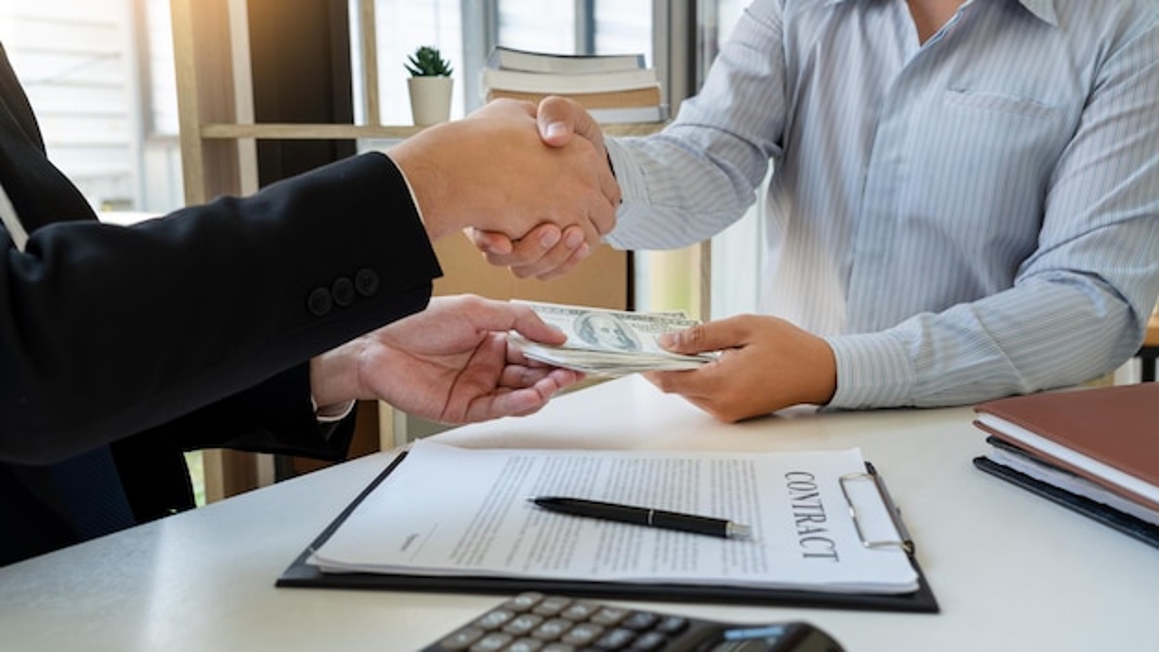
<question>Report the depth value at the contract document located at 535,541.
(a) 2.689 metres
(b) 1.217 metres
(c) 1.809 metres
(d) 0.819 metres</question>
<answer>d</answer>
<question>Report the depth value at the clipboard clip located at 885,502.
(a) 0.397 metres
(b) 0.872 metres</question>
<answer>b</answer>
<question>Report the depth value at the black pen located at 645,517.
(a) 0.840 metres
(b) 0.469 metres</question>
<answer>a</answer>
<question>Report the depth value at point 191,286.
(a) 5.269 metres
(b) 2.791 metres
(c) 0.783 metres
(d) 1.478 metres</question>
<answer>c</answer>
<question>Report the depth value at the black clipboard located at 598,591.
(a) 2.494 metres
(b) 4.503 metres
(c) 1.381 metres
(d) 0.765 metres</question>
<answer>d</answer>
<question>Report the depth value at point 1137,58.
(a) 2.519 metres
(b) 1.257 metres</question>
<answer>b</answer>
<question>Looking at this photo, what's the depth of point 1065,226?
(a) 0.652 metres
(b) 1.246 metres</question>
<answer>b</answer>
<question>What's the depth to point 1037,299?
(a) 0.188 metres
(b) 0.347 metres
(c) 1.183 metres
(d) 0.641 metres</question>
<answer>c</answer>
